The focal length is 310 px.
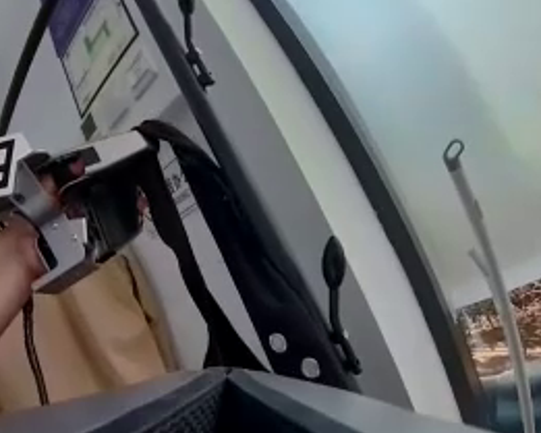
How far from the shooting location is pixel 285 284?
0.261 meters

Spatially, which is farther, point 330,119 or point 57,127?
point 57,127

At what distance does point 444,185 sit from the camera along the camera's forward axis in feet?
2.248

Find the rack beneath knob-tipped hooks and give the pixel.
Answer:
(183, 27)

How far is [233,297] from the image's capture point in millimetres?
618

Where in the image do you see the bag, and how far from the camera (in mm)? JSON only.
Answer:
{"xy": [243, 274], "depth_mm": 275}

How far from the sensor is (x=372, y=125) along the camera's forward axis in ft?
2.394

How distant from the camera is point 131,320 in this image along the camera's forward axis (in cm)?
68.7

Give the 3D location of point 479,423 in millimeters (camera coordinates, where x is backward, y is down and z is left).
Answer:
(-618, 503, -524)

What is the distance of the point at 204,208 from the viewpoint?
0.948ft

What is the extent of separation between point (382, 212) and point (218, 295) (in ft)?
1.266

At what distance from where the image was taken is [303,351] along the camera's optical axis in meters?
0.255

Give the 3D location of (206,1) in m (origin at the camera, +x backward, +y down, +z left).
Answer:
(-0.486, -0.386, 0.108)

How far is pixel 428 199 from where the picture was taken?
2.323 ft

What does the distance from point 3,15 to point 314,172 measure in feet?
5.138

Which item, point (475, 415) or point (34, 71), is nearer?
point (475, 415)

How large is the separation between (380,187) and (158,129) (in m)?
0.486

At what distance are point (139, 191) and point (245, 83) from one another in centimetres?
26.0

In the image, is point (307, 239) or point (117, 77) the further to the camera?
point (117, 77)
